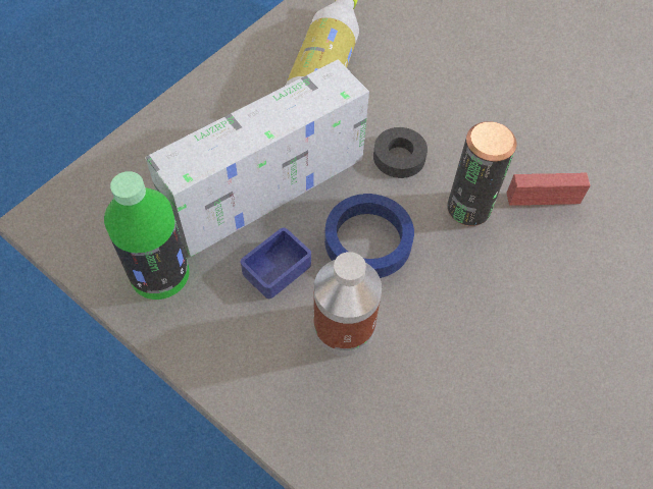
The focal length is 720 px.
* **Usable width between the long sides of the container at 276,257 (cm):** 4.2 centimeters
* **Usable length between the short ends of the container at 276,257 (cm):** 6.0 centimeters
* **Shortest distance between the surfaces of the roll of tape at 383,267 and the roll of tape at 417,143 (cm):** 4.8 centimeters
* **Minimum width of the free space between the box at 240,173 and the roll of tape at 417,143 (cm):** 1.4 centimeters
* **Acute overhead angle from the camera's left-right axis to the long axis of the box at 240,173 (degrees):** 36 degrees
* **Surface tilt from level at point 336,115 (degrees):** 89 degrees
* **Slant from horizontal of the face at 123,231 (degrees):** 59 degrees
